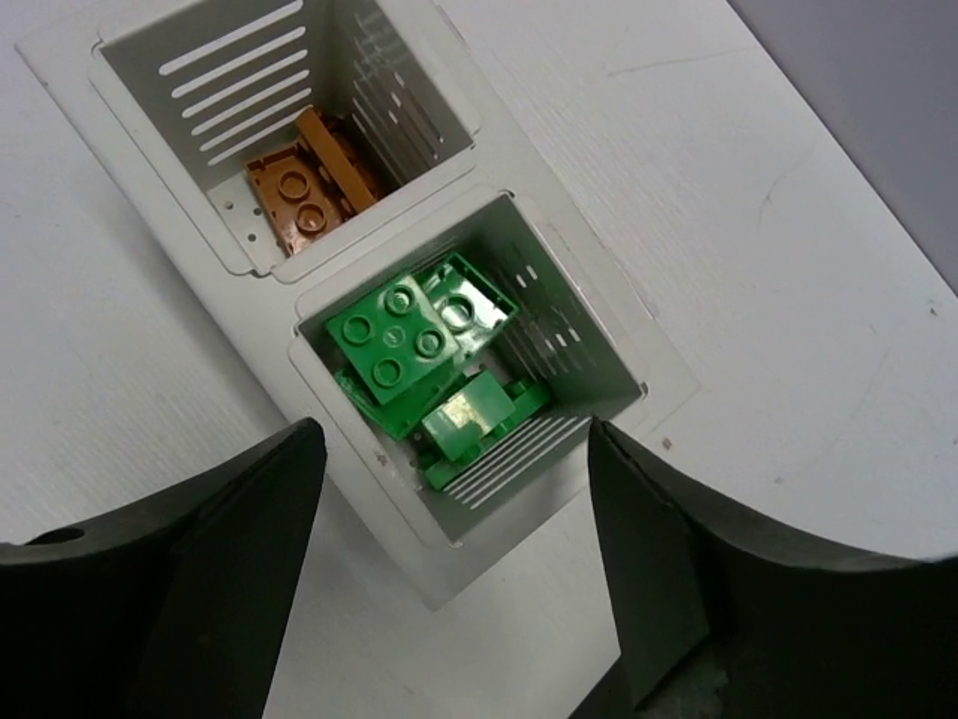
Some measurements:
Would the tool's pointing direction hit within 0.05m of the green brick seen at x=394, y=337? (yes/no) yes
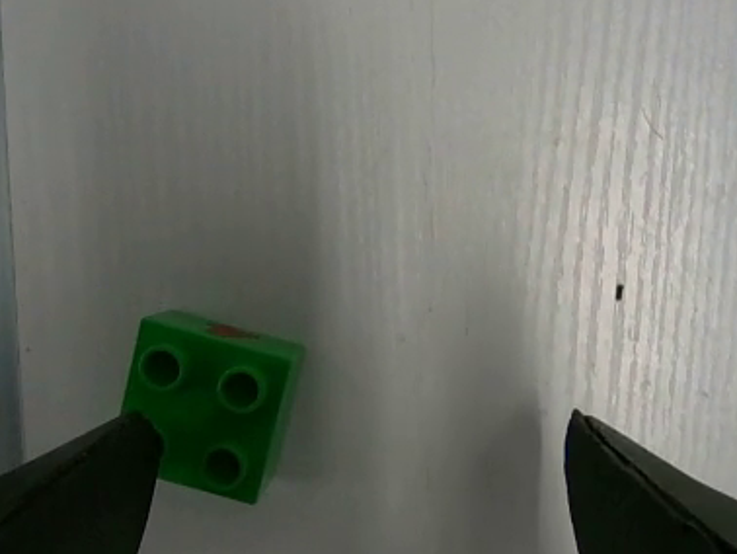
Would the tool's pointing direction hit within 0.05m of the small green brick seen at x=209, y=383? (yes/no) yes
